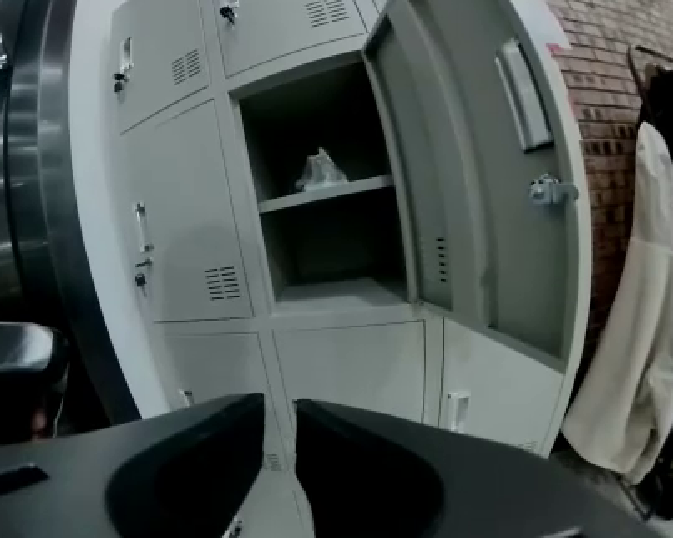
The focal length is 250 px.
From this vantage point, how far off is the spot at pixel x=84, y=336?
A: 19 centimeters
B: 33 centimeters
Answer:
B
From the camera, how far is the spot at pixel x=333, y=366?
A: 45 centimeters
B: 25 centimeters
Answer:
A
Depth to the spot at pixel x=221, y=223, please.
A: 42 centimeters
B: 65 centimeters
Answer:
A
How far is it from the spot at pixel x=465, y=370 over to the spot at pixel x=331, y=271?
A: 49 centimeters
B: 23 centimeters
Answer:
A
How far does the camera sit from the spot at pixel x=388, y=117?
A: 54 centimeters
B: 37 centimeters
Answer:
B
